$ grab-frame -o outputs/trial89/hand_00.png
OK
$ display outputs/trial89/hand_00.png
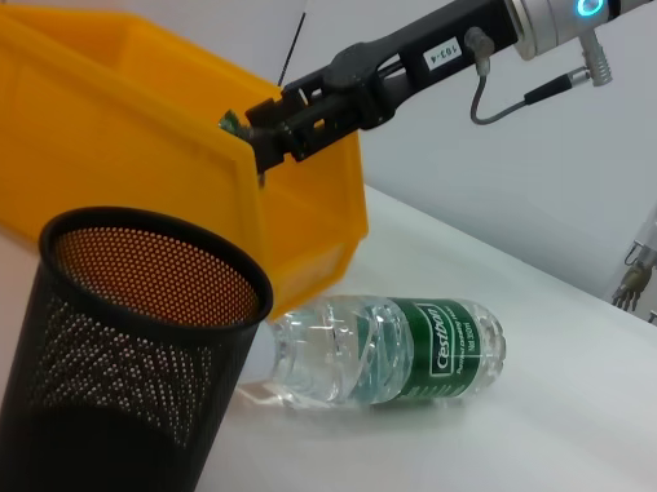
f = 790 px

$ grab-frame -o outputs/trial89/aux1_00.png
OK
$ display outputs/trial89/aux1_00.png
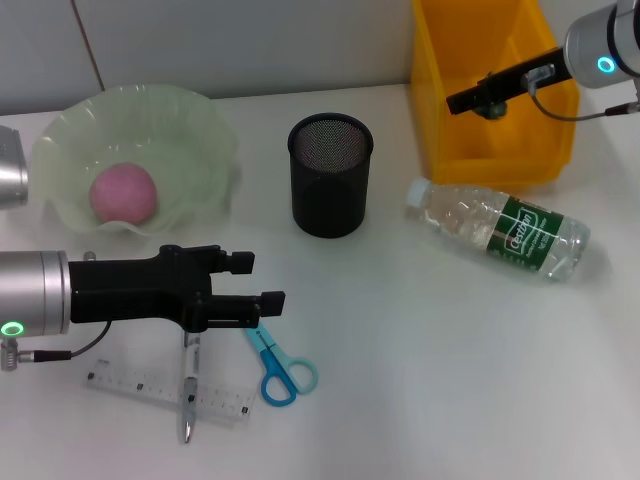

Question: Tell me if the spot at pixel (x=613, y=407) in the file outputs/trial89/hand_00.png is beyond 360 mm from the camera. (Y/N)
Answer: Y

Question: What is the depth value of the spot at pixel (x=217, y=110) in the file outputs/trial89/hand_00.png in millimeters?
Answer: Approximately 545 mm

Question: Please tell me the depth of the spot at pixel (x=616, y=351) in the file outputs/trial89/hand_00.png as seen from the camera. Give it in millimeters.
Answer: Approximately 668 mm

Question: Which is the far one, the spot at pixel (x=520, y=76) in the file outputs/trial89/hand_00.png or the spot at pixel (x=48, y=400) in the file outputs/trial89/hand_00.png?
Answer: The spot at pixel (x=520, y=76) in the file outputs/trial89/hand_00.png

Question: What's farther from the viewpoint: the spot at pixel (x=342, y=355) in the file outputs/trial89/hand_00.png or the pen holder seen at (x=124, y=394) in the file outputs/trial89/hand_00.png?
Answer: The spot at pixel (x=342, y=355) in the file outputs/trial89/hand_00.png

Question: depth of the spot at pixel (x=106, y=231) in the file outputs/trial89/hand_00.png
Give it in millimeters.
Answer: Approximately 315 mm

